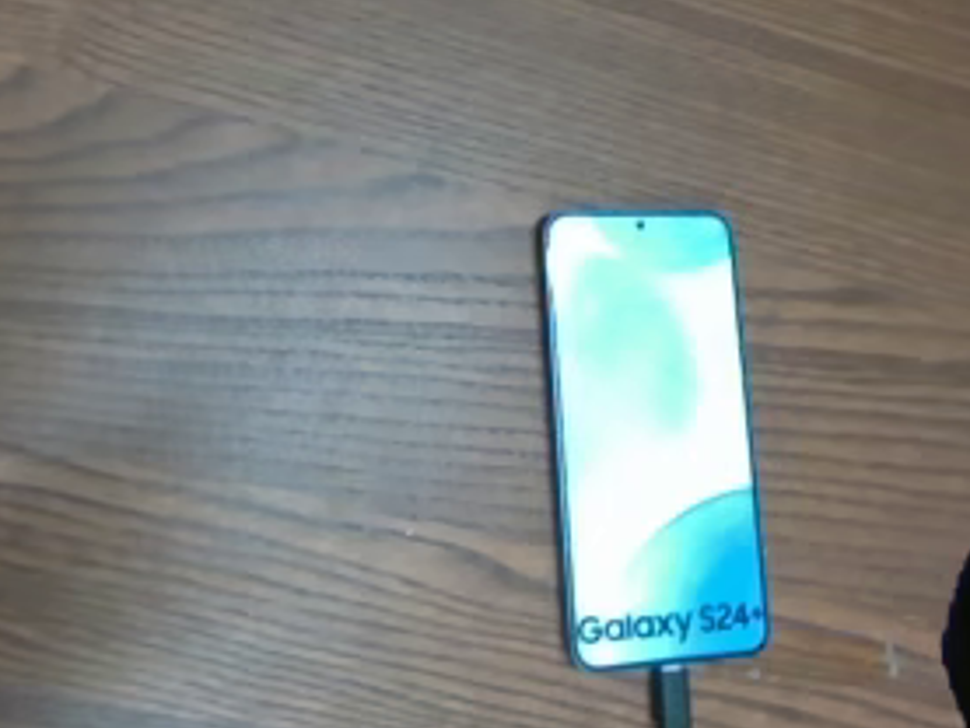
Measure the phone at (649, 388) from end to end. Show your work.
True span ≈ 15.7 cm
Edges: (637, 211), (670, 662)
Span in the image = √((670 − 637)² + (662 − 211)²) = 452 px
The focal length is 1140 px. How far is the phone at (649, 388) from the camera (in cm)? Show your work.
Depth = focal length × true span ÷ span in the image = 1140 × 15.7 ÷ 452 = 39.6 cm
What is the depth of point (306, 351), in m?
0.386
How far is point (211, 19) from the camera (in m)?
0.399
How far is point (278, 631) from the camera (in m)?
0.368
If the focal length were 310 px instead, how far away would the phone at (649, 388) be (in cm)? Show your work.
Depth = focal length × true span ÷ span in the image = 310 × 15.7 ÷ 452 = 10.8 cm
